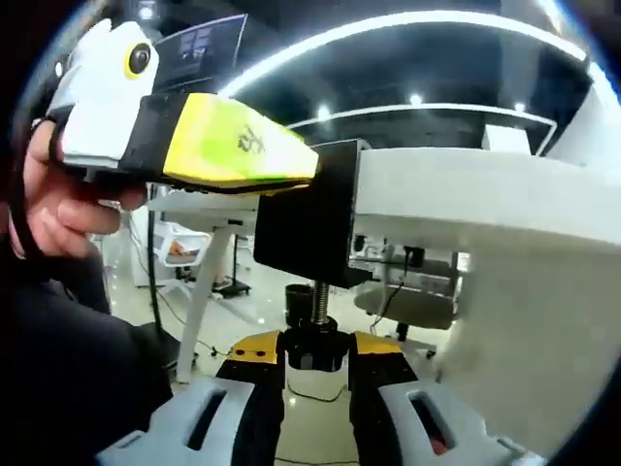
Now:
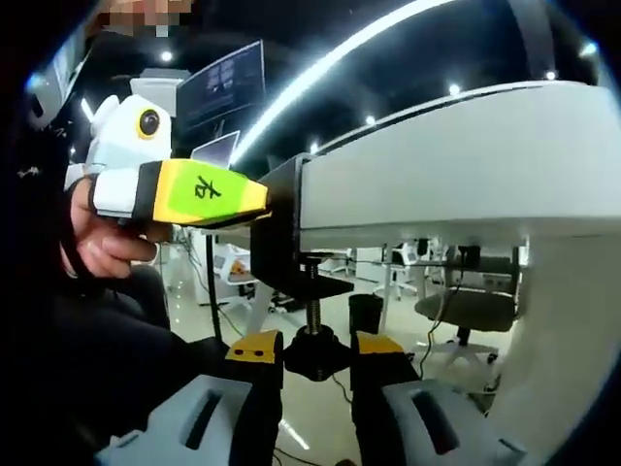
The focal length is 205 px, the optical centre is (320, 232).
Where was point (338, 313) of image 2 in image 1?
[274, 302]
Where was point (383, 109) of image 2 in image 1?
[339, 104]
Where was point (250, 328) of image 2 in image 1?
[192, 314]
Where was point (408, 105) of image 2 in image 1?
[366, 105]
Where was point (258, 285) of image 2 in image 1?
[201, 269]
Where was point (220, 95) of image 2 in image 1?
[189, 63]
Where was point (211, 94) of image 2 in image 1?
[179, 60]
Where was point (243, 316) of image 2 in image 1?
[181, 300]
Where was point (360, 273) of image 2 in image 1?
hidden
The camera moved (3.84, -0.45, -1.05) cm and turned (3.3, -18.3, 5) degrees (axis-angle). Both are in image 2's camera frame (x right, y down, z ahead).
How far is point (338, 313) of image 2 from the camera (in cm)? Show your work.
In image 1: (274, 302)
Lens distortion: small
With the camera's turn undone = (274, 302) rotated by (-3.3, 18.3, -5) degrees = (347, 315)
Disparity in x = 347 - 338 = 9 px, too small to triangulate
Estimated depth ≈ 189.1 cm
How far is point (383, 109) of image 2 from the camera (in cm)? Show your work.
In image 1: (339, 104)
Lens distortion: too large to triangulate
Estimated depth ≈ 303.8 cm
